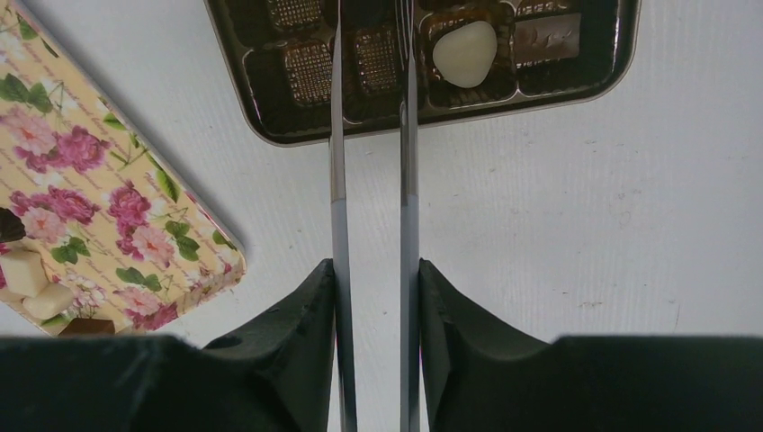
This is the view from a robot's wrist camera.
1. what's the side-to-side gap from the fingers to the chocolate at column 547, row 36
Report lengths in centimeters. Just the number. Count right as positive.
+8.6
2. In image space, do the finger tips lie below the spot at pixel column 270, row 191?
yes
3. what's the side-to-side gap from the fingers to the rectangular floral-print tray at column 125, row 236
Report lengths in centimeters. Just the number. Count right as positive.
-19.6
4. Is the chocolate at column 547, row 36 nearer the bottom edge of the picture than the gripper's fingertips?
no
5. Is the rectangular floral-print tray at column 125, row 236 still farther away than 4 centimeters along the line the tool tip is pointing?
yes
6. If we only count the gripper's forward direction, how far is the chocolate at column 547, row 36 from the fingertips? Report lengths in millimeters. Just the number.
117
